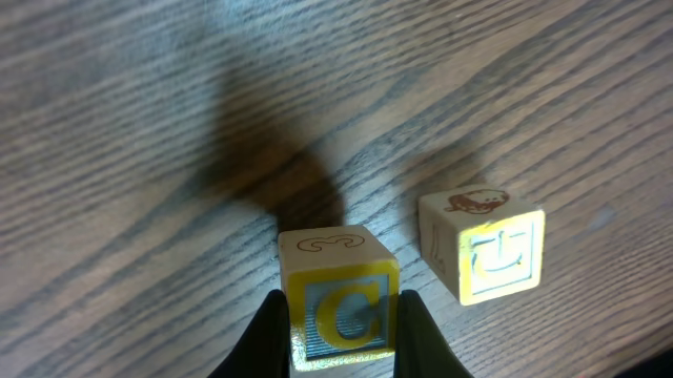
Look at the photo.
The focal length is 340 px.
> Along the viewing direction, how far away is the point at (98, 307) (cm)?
about 11.9 centimeters
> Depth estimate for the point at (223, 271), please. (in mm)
about 124 millimeters
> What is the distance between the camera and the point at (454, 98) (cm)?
about 11.9 centimeters
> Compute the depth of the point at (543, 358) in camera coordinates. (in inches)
about 6.8 inches
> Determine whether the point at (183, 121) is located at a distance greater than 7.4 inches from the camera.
no
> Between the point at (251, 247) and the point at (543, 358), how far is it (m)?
about 0.160 meters
